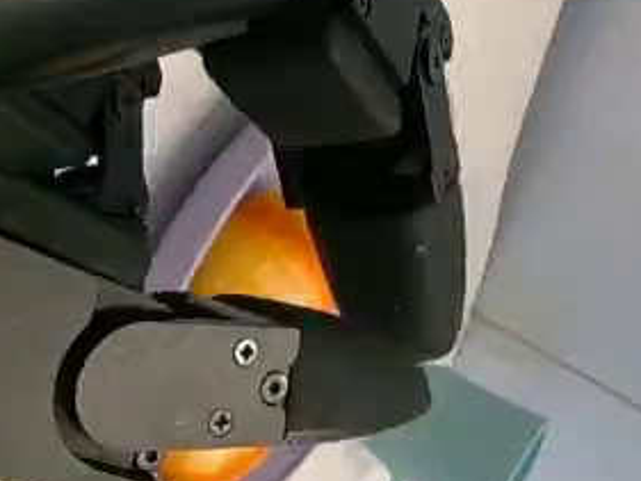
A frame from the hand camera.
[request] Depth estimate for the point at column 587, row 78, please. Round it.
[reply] about 0.53 meters
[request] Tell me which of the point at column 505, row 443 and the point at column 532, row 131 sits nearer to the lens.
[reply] the point at column 505, row 443
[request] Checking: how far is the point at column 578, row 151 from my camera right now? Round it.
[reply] about 0.55 meters
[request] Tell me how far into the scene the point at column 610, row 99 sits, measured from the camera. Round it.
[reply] about 0.53 meters
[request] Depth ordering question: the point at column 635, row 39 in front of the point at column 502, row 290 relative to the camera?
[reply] yes
